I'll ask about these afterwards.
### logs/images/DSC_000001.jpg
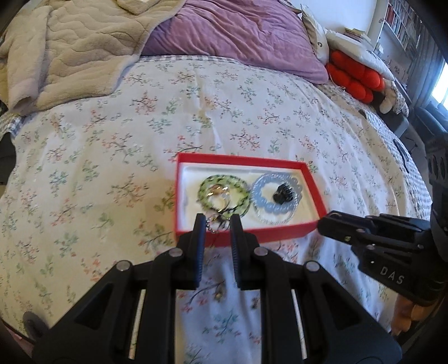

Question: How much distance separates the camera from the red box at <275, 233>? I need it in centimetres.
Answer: 17.1 cm

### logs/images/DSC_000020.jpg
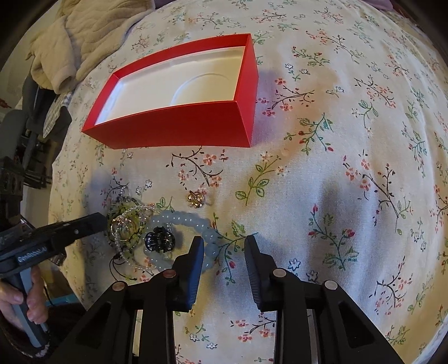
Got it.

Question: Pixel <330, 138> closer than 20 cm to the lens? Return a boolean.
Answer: true

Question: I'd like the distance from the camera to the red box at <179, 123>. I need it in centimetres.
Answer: 11.5 cm

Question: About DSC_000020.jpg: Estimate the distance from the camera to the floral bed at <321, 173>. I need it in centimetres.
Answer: 11.4 cm

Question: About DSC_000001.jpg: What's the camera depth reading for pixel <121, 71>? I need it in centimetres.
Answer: 30.4 cm

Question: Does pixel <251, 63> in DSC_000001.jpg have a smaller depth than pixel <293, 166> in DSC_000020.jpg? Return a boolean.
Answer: false

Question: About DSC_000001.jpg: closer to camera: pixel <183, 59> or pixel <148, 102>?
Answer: pixel <148, 102>

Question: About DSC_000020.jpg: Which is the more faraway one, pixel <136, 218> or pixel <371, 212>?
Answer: pixel <136, 218>

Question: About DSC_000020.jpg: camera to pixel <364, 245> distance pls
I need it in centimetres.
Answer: 9.4 cm

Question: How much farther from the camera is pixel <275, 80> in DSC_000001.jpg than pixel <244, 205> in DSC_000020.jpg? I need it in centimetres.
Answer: 29.3 cm

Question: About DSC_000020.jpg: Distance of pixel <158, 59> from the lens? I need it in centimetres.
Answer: 13.4 cm

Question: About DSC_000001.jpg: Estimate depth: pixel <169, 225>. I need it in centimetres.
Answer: 19.3 cm

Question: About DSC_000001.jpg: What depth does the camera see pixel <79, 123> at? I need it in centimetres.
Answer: 27.0 cm

